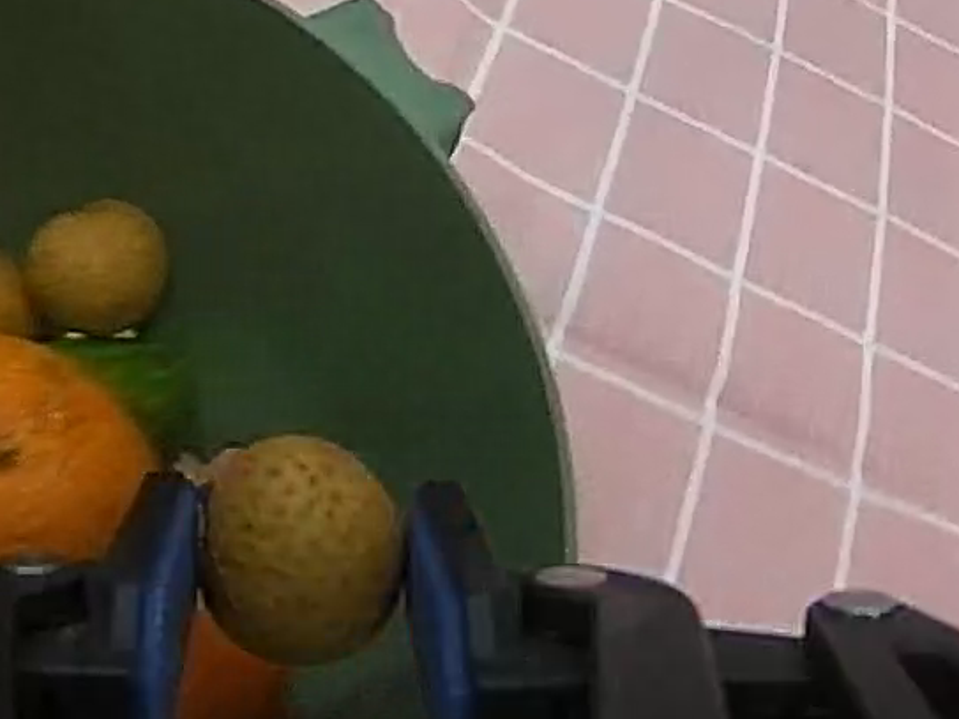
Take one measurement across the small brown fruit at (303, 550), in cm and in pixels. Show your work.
Actual size ≈ 2.8 cm
Endpoints: (295, 432), (312, 667)
Size in the image = √((312 - 295)² + (667 - 432)²) = 236 px
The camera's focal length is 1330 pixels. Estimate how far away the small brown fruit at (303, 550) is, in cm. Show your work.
Distance = focal length × actual size / size in the image = 1330 × 2.8 / 236 = 15.8 cm
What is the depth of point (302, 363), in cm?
22.1
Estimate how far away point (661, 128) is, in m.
0.339
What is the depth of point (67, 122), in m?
0.233
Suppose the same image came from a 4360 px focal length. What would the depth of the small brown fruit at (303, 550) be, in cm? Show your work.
Distance = focal length × actual size / size in the image = 4360 × 2.8 / 236 = 51.7 cm
